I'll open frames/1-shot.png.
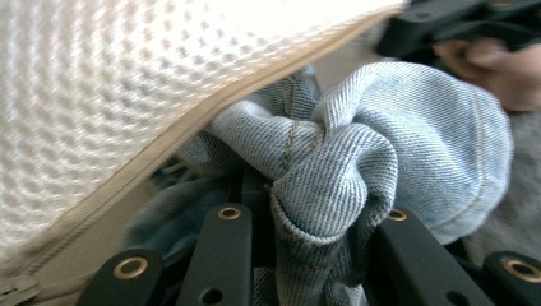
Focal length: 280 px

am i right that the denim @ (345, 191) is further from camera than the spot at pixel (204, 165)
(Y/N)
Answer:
N
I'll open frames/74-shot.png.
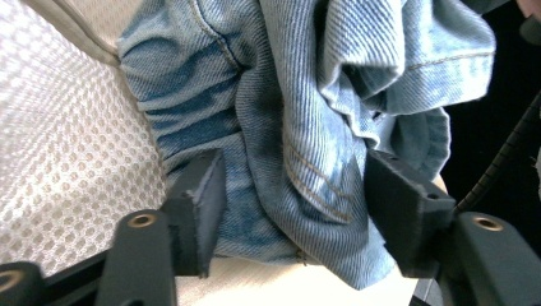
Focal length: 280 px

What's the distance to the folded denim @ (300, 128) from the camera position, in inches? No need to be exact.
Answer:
4
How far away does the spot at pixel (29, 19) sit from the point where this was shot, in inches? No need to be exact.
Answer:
4
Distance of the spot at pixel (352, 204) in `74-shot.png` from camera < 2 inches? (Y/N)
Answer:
N
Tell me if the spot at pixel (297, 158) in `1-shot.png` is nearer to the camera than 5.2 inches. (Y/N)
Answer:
Y
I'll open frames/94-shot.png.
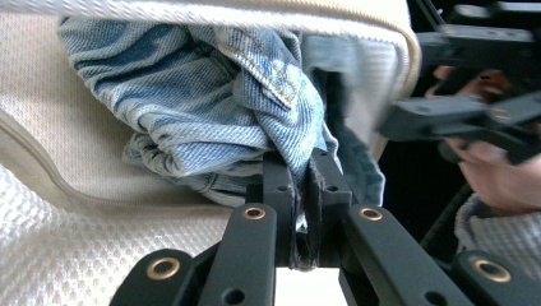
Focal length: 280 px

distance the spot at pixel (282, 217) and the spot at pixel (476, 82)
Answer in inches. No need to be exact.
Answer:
7
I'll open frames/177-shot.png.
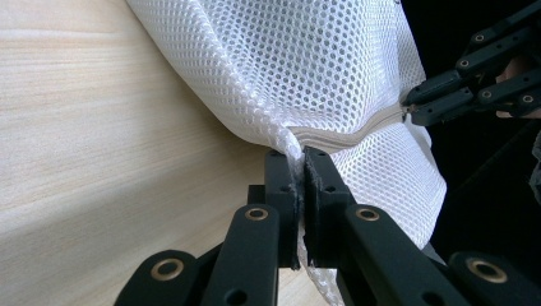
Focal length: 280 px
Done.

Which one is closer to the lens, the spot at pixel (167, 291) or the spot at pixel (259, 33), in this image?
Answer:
spot at pixel (167, 291)
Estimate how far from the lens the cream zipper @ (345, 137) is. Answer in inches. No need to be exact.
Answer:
6
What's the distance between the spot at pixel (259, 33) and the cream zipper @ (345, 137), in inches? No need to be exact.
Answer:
3
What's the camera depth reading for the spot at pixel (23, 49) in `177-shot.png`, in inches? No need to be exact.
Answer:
5
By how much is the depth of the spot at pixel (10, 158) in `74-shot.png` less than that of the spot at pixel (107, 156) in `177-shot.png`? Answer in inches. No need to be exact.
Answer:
2
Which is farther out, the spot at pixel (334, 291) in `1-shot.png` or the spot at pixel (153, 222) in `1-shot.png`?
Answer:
spot at pixel (153, 222) in `1-shot.png`
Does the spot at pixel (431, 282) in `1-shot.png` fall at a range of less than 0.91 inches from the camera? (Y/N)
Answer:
N
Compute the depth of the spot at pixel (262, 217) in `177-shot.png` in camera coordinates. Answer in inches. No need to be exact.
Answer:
3
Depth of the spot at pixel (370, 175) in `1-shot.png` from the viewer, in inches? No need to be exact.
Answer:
3
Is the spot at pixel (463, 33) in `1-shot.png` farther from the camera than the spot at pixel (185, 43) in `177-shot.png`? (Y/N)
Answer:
N
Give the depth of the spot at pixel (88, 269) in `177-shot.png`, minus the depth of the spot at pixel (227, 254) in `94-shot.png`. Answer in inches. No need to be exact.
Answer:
2
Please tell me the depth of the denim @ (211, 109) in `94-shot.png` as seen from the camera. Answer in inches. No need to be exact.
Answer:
4
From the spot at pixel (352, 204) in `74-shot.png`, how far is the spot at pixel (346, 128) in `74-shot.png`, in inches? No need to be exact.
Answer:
1
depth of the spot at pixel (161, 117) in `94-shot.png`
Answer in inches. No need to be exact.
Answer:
4
